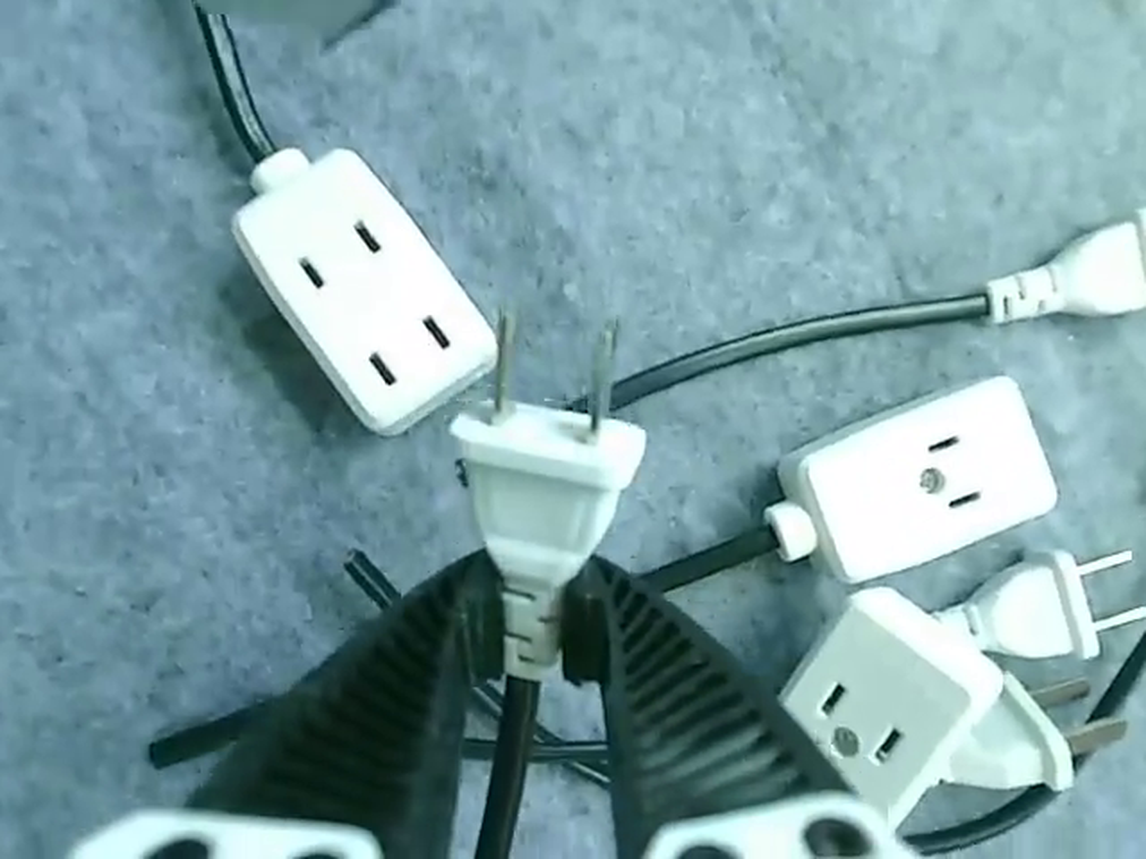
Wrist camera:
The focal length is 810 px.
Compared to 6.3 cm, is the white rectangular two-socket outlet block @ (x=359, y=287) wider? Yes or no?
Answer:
No.
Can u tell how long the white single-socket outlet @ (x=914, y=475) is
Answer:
About 5.0 cm.
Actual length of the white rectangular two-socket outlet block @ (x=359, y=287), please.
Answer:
About 5.9 cm.
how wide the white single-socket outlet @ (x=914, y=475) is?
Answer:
About 3.1 cm.
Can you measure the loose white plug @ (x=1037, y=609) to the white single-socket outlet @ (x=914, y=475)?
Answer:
About 4.5 cm.
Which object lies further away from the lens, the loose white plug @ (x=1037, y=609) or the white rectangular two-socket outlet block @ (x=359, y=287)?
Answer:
The loose white plug.
